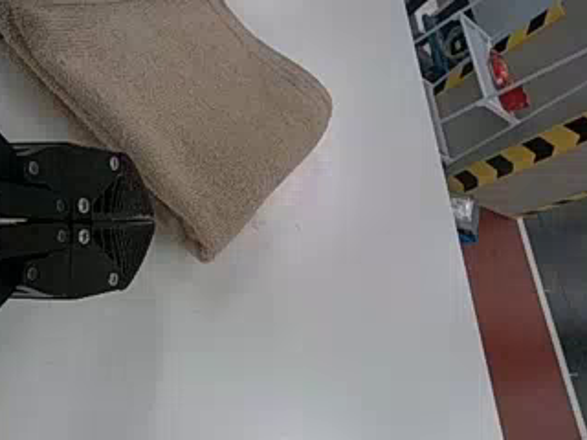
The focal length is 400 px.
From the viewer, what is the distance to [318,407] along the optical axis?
282 mm

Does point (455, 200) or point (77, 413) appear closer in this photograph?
point (77, 413)

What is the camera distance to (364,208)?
39.2 centimetres

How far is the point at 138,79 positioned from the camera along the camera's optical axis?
10.00 inches

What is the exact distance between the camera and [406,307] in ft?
1.250

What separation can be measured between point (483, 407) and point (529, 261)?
2.588 m

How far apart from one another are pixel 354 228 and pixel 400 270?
0.222ft

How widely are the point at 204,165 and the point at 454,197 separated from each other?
1.989 metres

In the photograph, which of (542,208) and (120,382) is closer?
(120,382)

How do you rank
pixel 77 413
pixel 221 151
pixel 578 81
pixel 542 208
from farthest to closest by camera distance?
pixel 542 208, pixel 578 81, pixel 221 151, pixel 77 413

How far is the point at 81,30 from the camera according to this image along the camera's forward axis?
23.7cm

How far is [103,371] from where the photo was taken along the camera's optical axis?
207 mm

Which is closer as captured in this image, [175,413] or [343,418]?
[175,413]

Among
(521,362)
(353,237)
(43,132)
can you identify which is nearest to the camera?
(43,132)

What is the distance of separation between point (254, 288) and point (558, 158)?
2.124 meters

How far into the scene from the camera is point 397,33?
581mm

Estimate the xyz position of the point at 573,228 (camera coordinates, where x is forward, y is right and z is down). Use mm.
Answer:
(3407, 2381, 70)

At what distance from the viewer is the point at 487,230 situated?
7.868 ft

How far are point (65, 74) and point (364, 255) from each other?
0.269m

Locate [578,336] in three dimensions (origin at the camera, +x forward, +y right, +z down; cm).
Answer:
(267.9, 190.8, 78.0)

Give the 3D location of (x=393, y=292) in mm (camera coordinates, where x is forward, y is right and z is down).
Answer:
(376, 94, 68)

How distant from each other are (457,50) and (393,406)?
253.7cm

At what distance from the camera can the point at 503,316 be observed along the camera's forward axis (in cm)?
215.9
